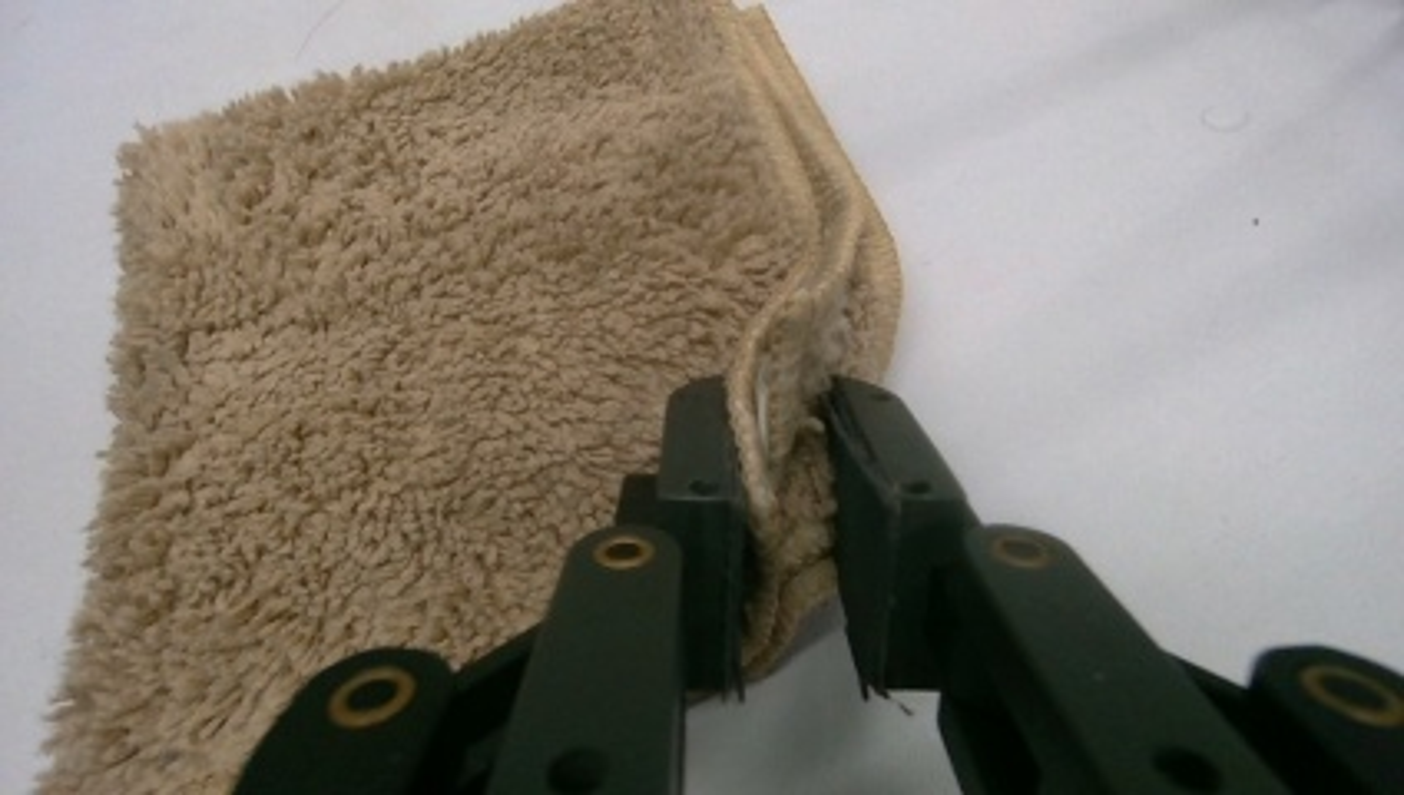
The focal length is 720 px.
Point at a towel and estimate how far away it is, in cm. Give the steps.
Position in the image: (498, 233)
Edge pixels: (108, 460), (898, 288)
Size in pixels = √((898 − 108)² + (460 − 288)²) = 809 px
Real size ≈ 12.6 cm
Depth = focal length × real size / size in pixels = 720 × 12.6 / 809 = 11.2 cm
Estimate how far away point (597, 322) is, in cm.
10.0
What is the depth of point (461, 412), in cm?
9.5
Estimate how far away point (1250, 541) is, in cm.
10.7
